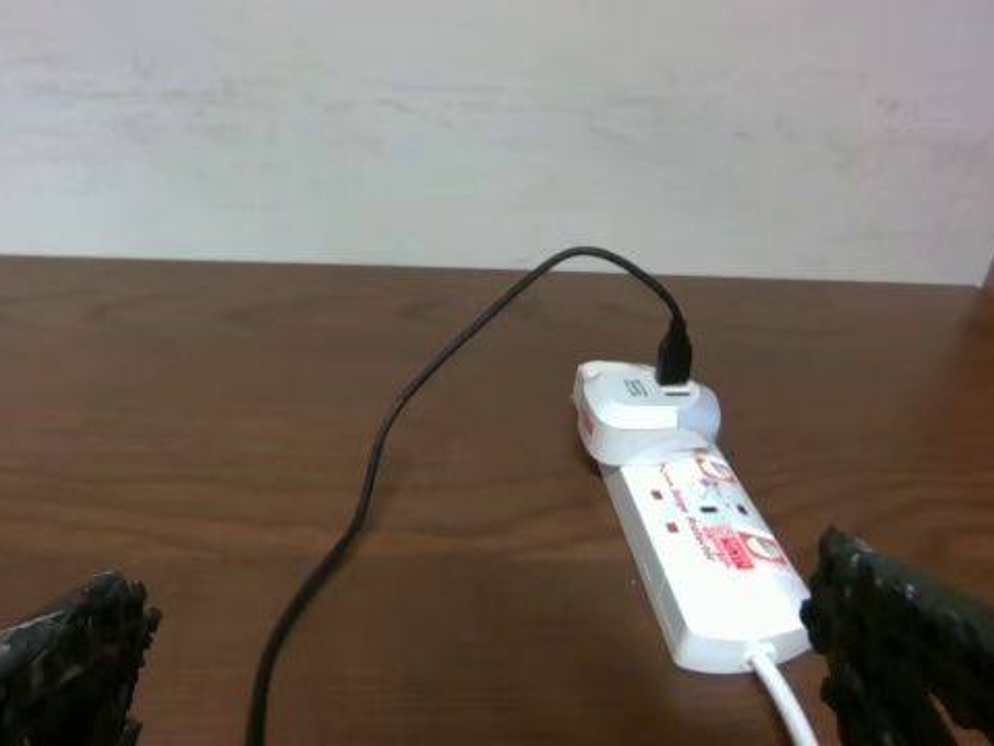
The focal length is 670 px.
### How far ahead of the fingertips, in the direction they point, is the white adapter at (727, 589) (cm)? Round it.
14

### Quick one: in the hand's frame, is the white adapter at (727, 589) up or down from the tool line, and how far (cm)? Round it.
down 13

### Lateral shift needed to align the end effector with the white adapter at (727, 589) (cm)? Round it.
right 11

